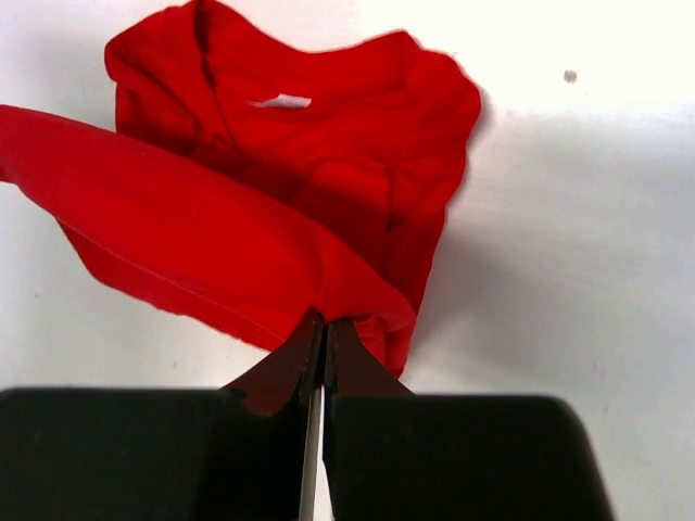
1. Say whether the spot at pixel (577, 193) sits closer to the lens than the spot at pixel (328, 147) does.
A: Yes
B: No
A
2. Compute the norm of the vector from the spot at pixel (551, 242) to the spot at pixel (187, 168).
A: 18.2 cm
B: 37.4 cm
A
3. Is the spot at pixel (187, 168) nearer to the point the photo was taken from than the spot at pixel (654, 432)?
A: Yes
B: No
A
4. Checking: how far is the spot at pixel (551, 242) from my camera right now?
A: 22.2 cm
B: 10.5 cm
A
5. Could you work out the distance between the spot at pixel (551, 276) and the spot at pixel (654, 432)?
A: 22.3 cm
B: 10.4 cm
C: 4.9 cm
B
